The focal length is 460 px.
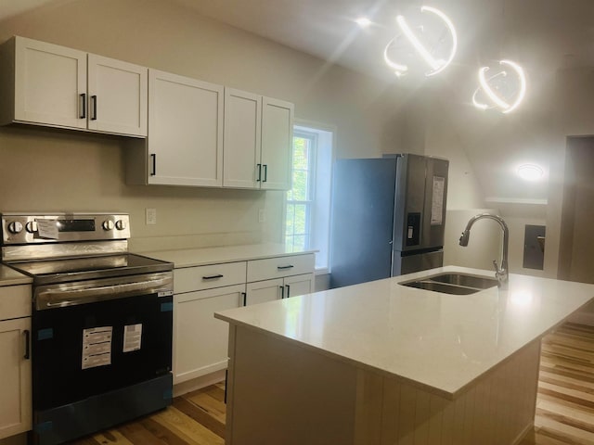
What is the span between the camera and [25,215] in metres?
2.49

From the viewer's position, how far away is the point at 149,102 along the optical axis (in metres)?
2.77

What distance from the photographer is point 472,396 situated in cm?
201

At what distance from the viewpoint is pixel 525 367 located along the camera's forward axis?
2.46m

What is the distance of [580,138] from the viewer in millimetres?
4738

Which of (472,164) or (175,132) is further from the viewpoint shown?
(472,164)

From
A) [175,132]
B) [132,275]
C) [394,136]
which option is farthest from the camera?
[394,136]

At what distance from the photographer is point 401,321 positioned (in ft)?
5.49

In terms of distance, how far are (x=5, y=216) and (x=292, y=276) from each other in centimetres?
185

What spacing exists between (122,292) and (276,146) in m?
1.69

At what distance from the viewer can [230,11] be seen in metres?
3.23

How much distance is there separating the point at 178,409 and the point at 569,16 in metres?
3.59

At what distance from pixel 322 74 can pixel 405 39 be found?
2.22 m

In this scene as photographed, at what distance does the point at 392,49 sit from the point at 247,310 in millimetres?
1411

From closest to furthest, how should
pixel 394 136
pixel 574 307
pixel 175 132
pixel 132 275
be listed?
pixel 574 307 < pixel 132 275 < pixel 175 132 < pixel 394 136

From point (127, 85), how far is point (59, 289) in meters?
1.23

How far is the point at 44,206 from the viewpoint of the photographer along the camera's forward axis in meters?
2.65

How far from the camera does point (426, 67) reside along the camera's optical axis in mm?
2037

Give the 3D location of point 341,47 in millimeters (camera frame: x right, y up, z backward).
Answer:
(376, 1493, -3926)

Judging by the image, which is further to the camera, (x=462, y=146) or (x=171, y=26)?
(x=462, y=146)

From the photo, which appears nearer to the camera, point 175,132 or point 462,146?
point 175,132

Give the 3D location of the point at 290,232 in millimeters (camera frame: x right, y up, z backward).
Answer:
(-66, -92, -4344)

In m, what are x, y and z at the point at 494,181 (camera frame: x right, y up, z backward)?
(2.51, 0.52, -5.84)
